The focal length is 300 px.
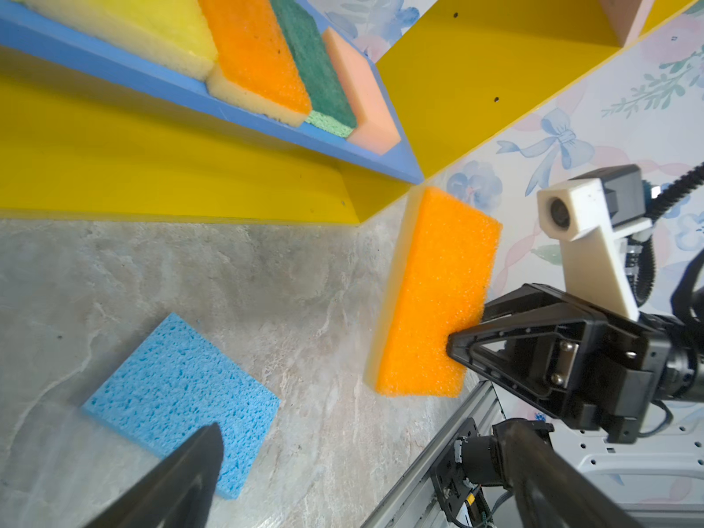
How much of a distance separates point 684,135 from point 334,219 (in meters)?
0.685

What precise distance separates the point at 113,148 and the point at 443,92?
0.398m

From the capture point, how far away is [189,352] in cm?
23.8

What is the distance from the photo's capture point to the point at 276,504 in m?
0.254

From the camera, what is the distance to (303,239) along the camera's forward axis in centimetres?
41.2

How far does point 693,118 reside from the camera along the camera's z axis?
53.8 cm

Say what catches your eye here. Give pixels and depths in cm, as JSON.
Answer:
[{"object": "light blue sponge", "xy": [181, 393], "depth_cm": 22.3}]

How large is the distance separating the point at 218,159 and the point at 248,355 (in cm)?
20.4

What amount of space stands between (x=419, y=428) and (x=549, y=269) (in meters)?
0.483

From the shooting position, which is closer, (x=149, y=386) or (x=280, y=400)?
(x=149, y=386)

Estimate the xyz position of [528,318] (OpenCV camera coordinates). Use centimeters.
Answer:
(10.9, 3.2, 17.6)

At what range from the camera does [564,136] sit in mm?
666

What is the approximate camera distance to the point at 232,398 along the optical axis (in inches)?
9.78

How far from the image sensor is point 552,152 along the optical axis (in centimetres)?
67.9

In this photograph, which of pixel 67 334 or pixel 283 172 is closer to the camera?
pixel 67 334

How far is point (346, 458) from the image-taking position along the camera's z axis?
0.326 m

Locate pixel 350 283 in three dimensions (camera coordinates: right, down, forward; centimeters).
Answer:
(-0.1, 2.9, 45.6)

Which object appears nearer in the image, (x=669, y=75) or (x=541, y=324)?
(x=541, y=324)
